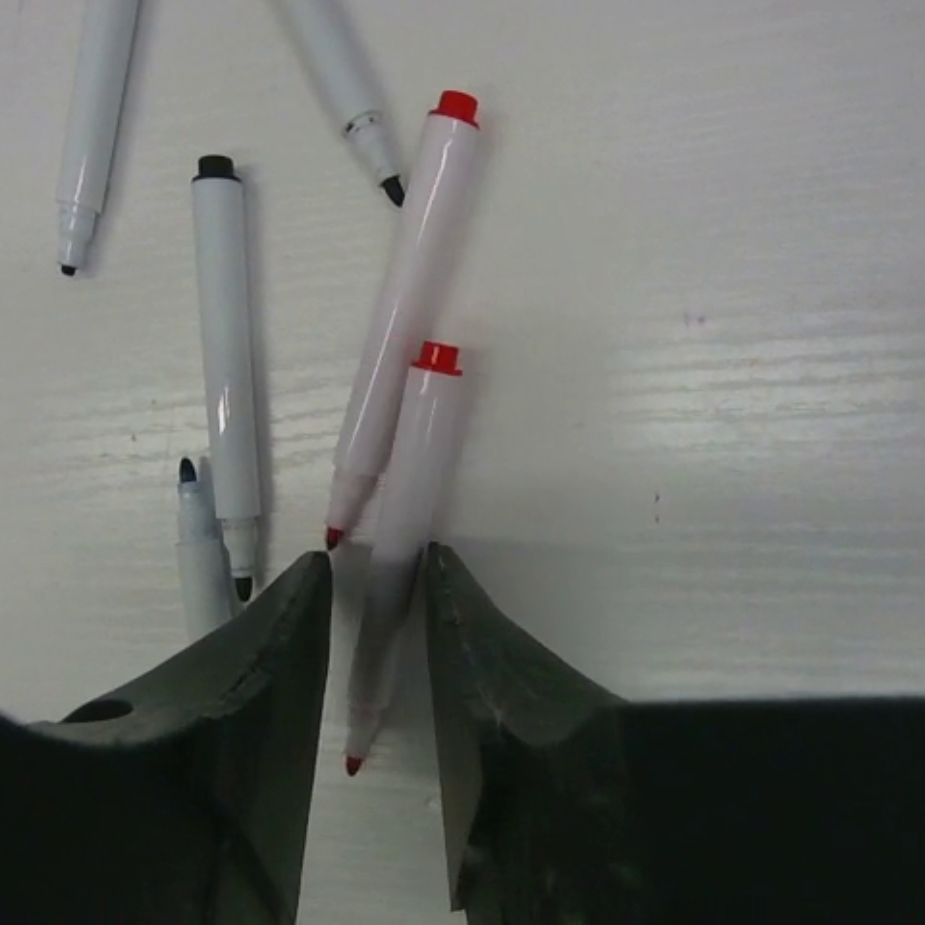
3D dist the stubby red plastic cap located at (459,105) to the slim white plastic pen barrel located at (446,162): 1 cm
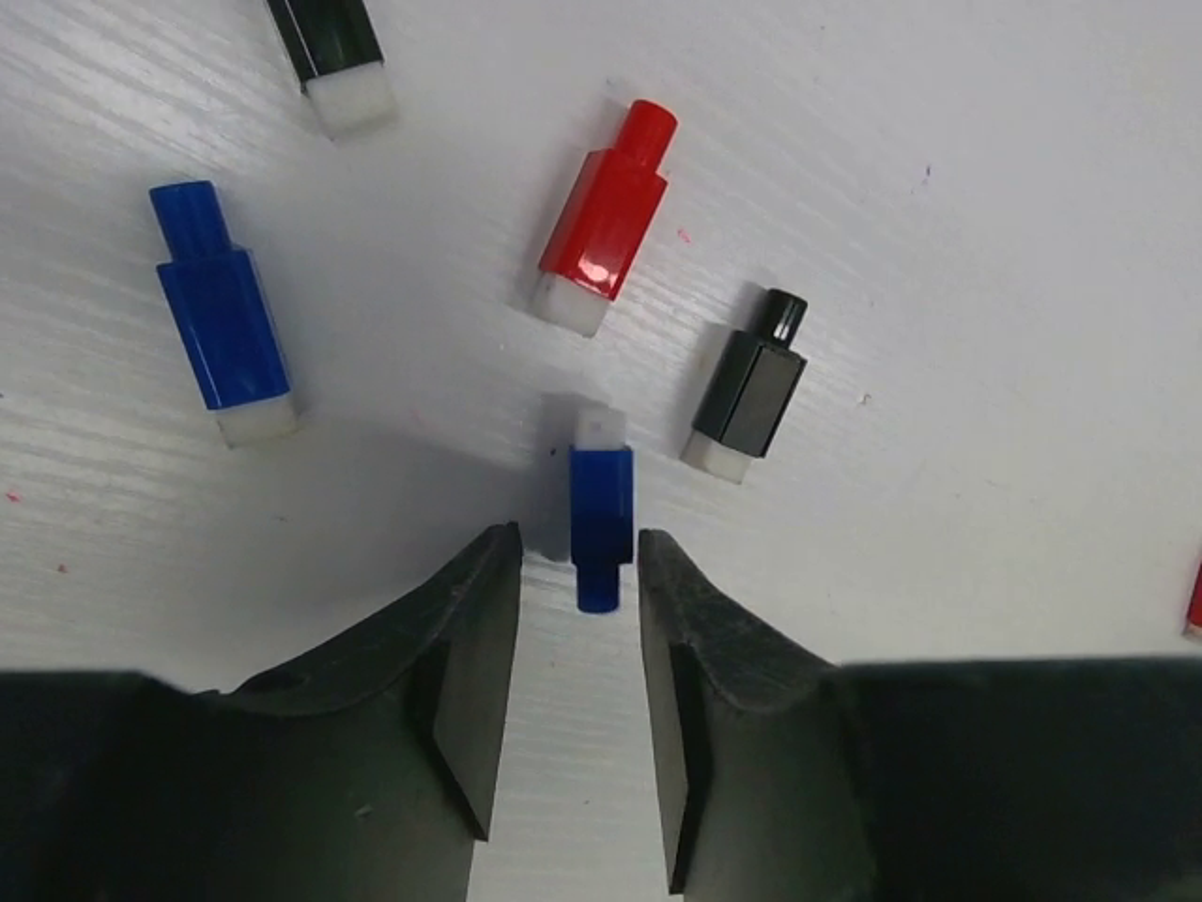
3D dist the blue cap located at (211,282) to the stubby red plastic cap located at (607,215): 6 cm
